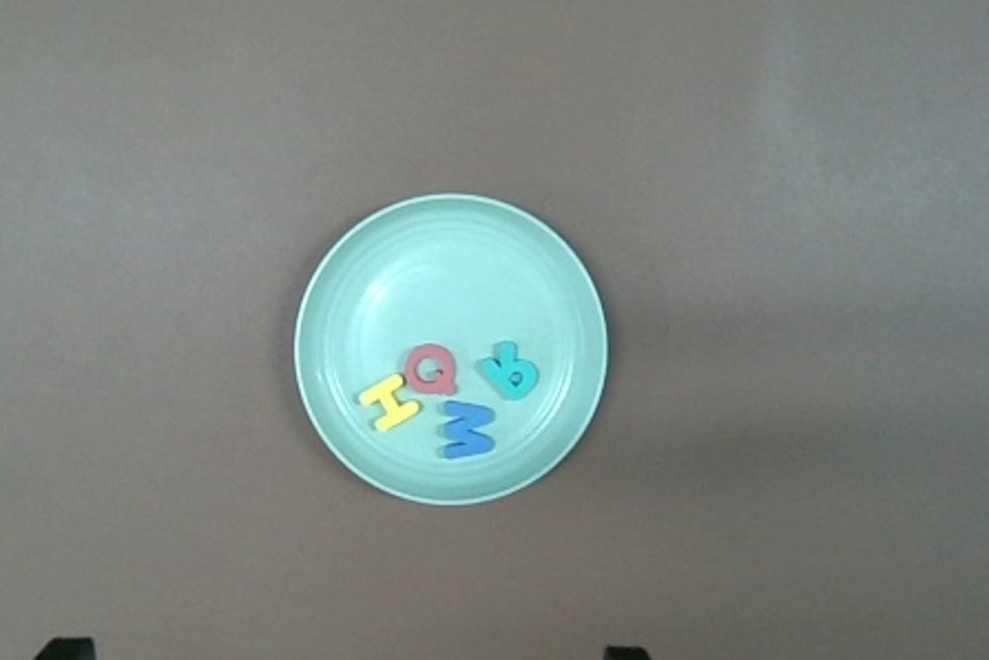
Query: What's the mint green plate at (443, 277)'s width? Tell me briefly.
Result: Best guess: 20.0 cm.
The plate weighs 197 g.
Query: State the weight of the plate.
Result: 197 g
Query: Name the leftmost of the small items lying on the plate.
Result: A yellow letter H
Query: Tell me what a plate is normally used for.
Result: It is normally used for serving or holding food.
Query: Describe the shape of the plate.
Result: The plate is round.
